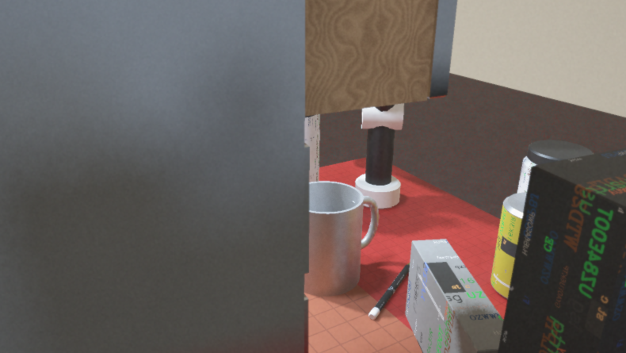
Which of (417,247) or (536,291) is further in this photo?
(417,247)

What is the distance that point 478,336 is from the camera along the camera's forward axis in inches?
16.07

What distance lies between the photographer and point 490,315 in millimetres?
432

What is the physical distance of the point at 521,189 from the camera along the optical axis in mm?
656

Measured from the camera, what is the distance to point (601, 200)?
0.217 m

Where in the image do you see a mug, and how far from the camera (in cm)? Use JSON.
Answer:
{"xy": [337, 237], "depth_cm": 58.1}

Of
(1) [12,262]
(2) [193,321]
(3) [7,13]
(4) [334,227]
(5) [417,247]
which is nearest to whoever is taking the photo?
(3) [7,13]

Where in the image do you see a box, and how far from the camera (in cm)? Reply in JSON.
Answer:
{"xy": [450, 312], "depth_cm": 44.4}

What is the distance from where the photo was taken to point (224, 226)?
24.0 centimetres

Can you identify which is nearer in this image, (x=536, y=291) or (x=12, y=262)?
(x=12, y=262)

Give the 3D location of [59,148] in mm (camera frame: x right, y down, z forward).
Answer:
(-95, -10, 197)

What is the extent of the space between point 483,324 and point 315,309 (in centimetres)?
21.3

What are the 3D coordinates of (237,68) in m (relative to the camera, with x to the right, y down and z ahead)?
(-0.031, -0.044, 0.216)

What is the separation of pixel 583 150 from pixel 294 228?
50.3cm

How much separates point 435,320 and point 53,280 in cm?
35.6

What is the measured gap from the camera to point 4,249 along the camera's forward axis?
201 mm

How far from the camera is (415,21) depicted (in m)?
0.270

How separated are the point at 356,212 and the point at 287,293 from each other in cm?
32.0

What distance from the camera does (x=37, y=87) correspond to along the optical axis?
0.187 m

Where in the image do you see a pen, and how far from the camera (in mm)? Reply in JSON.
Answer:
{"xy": [389, 293], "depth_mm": 603}
